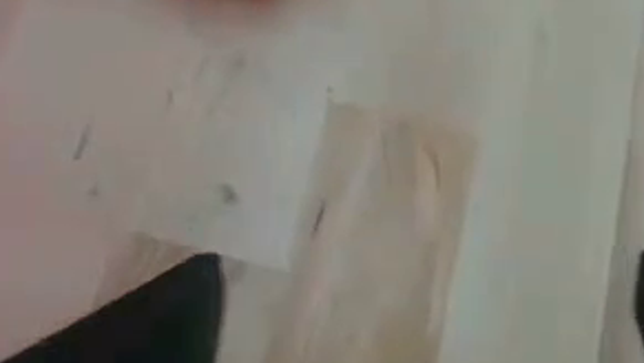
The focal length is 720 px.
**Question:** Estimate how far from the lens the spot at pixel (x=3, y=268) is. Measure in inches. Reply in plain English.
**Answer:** In camera coordinates, the spot at pixel (x=3, y=268) has a depth of 7.1 inches.

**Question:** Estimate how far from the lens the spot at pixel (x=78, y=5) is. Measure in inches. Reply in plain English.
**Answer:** In camera coordinates, the spot at pixel (x=78, y=5) has a depth of 7.8 inches.

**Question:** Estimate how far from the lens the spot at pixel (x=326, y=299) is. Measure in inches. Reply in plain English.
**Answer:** In camera coordinates, the spot at pixel (x=326, y=299) has a depth of 7.3 inches.

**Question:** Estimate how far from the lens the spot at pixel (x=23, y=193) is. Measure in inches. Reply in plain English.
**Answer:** In camera coordinates, the spot at pixel (x=23, y=193) has a depth of 7.3 inches.

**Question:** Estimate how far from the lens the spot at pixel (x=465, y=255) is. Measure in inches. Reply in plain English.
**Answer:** In camera coordinates, the spot at pixel (x=465, y=255) has a depth of 7.6 inches.

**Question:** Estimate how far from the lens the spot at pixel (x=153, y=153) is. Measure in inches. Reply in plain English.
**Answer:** In camera coordinates, the spot at pixel (x=153, y=153) has a depth of 7.5 inches.

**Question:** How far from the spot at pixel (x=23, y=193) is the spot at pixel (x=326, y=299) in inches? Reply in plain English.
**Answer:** The estimated distance from the spot at pixel (x=23, y=193) to the spot at pixel (x=326, y=299) is 3.2 inches.

